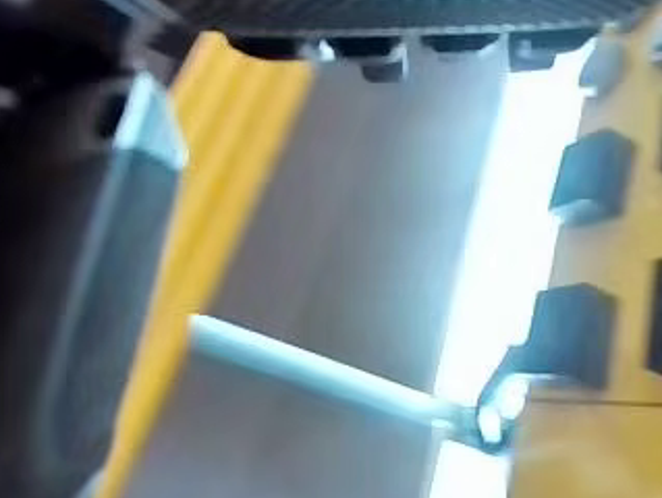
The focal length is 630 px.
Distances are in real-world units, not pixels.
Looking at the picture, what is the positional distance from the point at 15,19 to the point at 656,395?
2.086 feet

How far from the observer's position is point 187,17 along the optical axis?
2.99 inches

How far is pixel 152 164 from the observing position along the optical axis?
76 mm

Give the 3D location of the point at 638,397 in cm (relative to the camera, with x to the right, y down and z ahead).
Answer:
(28.5, 13.7, 59.8)

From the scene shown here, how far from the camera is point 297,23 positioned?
8.2 centimetres

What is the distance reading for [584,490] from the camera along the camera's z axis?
618 mm

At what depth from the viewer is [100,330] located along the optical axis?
7.4 cm

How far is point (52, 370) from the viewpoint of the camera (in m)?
0.07

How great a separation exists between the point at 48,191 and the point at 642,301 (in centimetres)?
65.7

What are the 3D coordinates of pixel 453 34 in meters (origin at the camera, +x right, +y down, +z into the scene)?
(0.017, -0.030, 0.084)

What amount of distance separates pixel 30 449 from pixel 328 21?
0.06 metres

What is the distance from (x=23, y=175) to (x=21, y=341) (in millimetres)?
17

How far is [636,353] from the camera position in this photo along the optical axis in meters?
0.61

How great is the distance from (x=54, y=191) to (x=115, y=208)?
10 millimetres

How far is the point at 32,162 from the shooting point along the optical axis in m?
0.06

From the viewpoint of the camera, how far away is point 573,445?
0.65 metres

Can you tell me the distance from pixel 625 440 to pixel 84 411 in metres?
0.62

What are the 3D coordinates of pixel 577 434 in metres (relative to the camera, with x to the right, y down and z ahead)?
(0.245, 0.182, 0.644)
